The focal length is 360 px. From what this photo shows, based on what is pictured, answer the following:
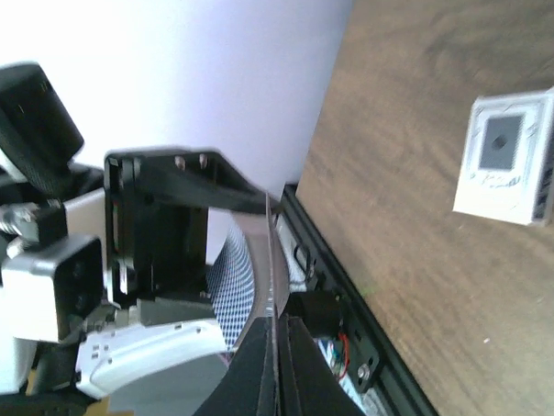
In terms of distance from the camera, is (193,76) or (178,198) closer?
(178,198)

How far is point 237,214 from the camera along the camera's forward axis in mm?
187

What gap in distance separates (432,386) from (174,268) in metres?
0.264

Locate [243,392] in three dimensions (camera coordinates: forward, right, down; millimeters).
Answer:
(57, -5, 30)

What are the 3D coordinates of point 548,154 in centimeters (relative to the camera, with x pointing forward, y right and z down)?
(23.8, 18.0, -3.5)

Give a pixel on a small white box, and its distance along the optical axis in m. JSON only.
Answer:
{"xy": [512, 157], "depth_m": 0.255}

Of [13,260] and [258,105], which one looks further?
[258,105]

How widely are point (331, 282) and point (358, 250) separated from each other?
68mm

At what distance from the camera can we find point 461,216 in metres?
0.316

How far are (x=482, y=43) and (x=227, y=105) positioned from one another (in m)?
0.403

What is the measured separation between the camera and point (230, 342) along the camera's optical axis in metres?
0.171

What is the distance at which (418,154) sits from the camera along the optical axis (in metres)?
0.372

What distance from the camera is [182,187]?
191 millimetres

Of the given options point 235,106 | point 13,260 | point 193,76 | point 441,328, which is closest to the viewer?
point 13,260

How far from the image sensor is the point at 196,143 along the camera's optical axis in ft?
2.077

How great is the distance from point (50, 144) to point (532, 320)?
1.147 feet

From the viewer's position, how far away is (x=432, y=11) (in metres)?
0.367

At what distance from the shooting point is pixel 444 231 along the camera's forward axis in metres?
0.332
